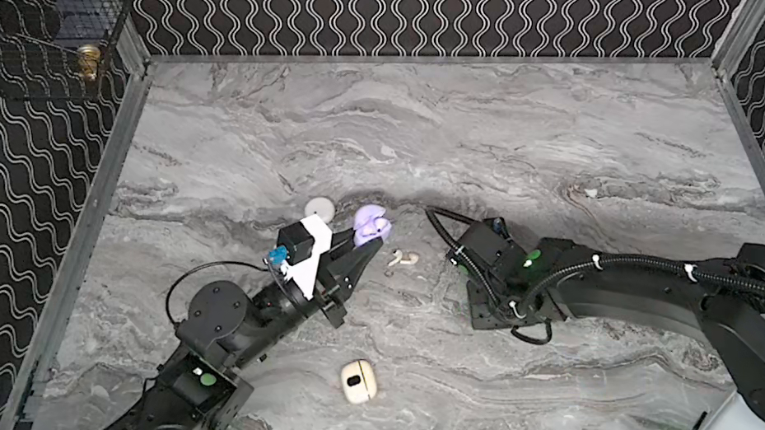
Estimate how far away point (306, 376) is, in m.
0.852
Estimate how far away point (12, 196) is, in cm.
87.0
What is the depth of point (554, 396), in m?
0.836
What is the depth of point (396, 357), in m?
0.865
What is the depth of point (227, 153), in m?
1.086
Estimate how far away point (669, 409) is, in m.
0.823
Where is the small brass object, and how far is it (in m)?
(86, 53), 0.837 m
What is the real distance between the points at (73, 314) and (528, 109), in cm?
82.5
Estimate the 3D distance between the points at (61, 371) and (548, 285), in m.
0.690
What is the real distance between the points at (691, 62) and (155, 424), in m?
1.129
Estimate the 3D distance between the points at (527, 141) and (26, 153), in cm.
80.7
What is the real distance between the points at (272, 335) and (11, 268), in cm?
46.8
